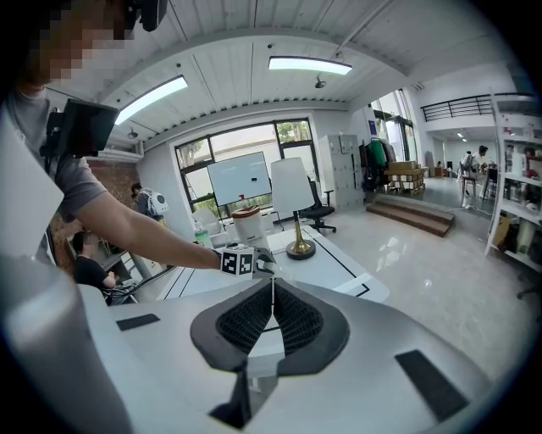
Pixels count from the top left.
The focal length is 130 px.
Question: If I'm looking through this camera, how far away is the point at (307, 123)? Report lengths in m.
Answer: 2.95

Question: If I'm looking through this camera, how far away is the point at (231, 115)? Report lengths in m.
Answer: 2.33

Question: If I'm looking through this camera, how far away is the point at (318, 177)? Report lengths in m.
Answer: 3.28

